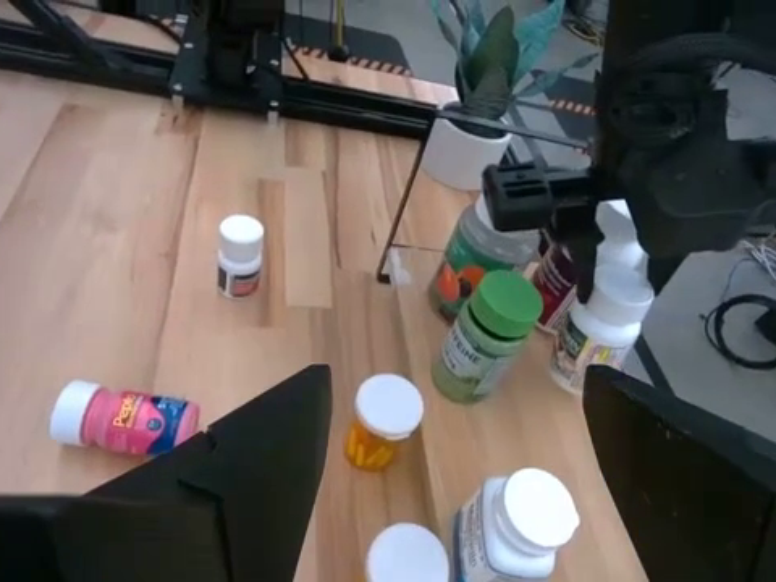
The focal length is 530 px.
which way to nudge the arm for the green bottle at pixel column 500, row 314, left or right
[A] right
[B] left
A

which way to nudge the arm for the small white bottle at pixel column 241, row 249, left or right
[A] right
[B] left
B

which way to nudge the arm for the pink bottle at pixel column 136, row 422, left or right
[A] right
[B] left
B

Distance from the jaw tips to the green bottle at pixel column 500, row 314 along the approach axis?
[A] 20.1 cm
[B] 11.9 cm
A

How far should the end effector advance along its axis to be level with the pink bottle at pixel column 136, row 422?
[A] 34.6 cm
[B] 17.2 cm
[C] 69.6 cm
B

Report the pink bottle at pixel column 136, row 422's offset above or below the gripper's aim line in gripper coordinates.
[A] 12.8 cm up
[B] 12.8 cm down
B

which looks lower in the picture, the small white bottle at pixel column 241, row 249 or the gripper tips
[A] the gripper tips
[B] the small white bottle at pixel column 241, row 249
A

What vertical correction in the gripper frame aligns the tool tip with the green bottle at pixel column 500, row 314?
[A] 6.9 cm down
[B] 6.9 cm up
A

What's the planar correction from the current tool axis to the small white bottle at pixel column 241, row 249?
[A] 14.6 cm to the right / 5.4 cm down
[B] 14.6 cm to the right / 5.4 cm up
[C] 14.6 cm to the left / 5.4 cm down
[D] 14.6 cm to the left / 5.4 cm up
C

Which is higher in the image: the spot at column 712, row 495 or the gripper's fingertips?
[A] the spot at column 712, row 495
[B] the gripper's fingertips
B

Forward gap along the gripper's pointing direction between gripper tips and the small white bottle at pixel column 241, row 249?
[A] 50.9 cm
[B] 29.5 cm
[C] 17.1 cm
B

